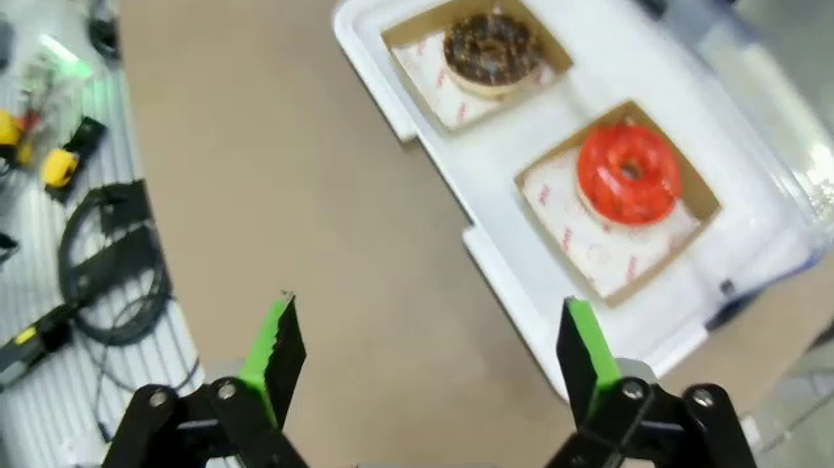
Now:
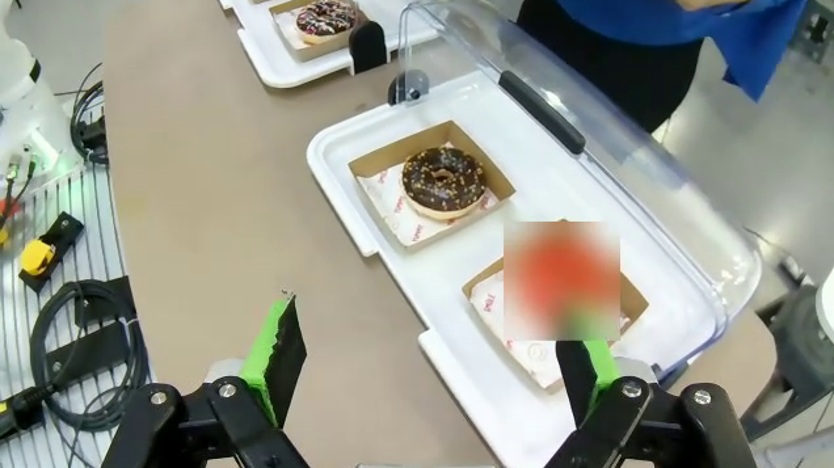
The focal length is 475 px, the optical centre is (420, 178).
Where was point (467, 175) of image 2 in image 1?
[518, 44]
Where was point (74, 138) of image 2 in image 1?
[93, 39]
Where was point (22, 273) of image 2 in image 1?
[47, 186]
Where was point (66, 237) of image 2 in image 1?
[89, 143]
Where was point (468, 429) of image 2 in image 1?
[516, 343]
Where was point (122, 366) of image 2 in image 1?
[149, 272]
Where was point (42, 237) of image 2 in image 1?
[66, 146]
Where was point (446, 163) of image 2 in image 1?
[494, 31]
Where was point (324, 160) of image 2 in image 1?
[354, 32]
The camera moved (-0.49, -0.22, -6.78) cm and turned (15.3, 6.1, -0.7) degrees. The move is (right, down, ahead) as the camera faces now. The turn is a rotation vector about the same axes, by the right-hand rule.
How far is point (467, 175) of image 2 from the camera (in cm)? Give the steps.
Match in image 1: (518, 44)
Lens distortion: small
With the camera's turn undone = (518, 44) rotated by (-15.3, -6.1, 0.7) degrees = (464, 176)
Parallax in x = 464 - 467 = -3 px, too small to triangulate
Estimated depth: about 51.6 cm
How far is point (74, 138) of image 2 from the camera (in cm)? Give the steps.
Match in image 1: (93, 39)
Lens distortion: too large to triangulate
Estimated depth: about 74.5 cm
